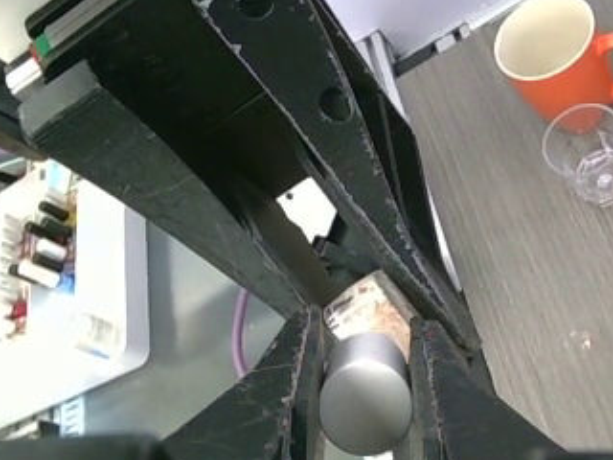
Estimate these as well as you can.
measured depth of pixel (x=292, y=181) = 251 millimeters.
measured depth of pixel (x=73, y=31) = 173 millimeters.
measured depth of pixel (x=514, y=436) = 83 millimeters.
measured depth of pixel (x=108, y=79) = 181 millimeters.
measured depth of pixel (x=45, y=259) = 907 millimeters.
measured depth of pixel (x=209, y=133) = 215 millimeters.
